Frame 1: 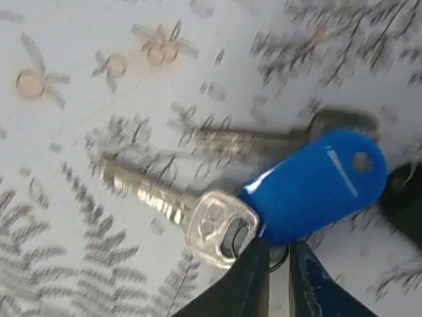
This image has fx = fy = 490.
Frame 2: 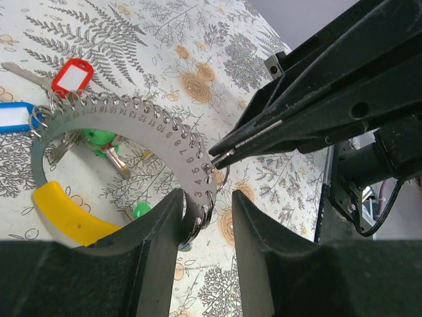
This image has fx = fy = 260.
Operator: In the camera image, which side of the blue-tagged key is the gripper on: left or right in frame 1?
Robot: Left
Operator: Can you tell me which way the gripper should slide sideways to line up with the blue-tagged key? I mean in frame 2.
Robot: Left
